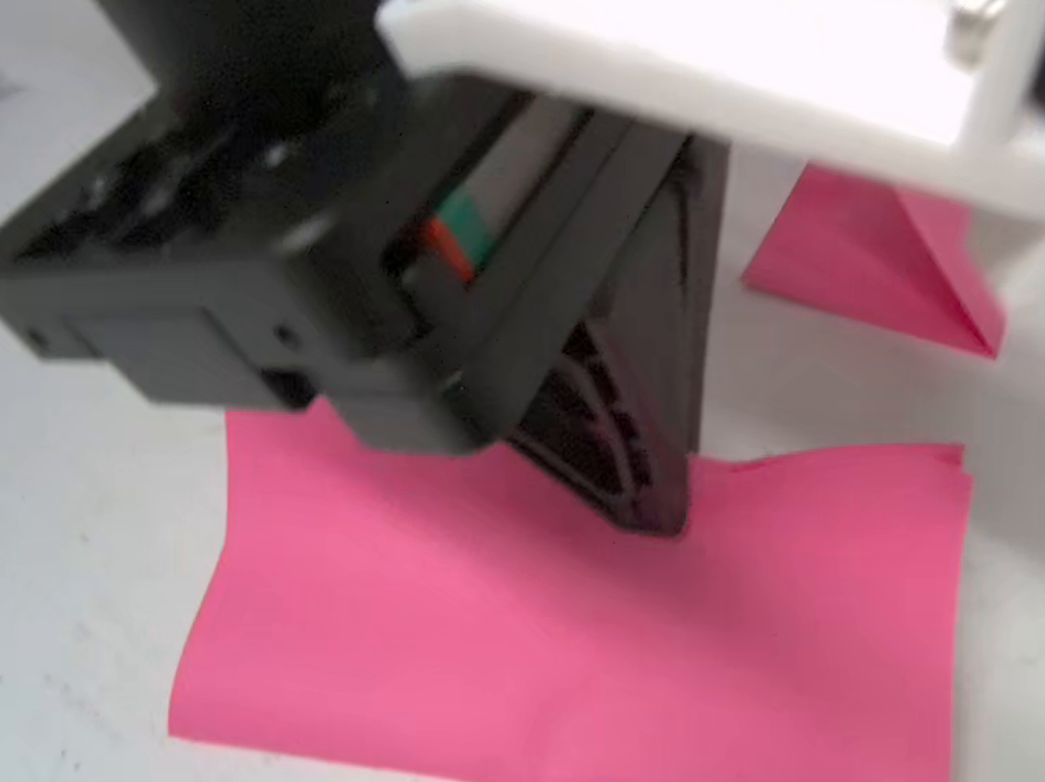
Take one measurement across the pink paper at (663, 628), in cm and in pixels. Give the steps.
Physical size ~ 15.2 cm
Opposite edges: (206, 598), (954, 648)
Apparent size = sqrt((954 - 206)**2 + (648 - 598)**2) = 750 px
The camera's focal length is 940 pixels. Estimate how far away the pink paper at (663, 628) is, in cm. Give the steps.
Depth = focal length * physical size / apparent size = 940 * 15.2 / 750 = 19.1 cm
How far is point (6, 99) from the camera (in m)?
0.363
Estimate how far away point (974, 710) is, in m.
0.186
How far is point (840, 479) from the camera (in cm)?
18.3
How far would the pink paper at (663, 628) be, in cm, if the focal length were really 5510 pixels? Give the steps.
Depth = focal length * physical size / apparent size = 5510 * 15.2 / 750 = 111.7 cm
